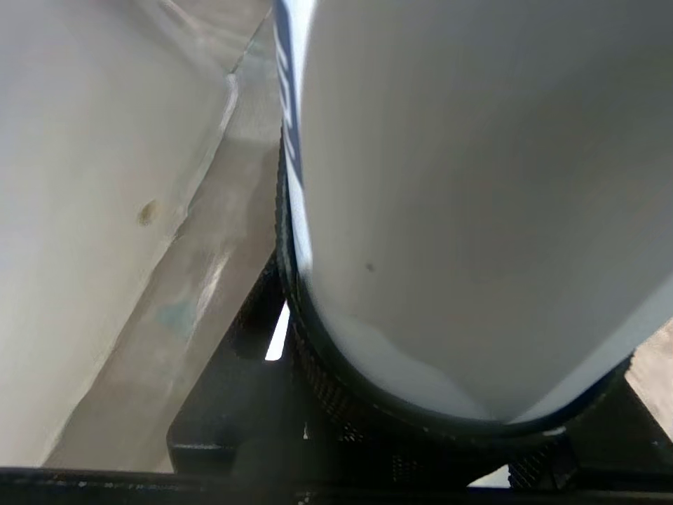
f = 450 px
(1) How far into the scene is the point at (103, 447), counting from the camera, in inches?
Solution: It's about 12.4 in away.
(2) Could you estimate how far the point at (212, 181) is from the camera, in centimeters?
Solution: Somewhere near 35.2 cm.
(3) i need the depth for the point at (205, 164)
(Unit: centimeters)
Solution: It's 35.3 cm away.
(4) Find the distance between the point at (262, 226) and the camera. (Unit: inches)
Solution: 13.5 in.
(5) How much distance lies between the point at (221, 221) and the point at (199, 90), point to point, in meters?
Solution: The distance is about 0.096 m.
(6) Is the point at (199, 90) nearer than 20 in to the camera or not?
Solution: Yes.
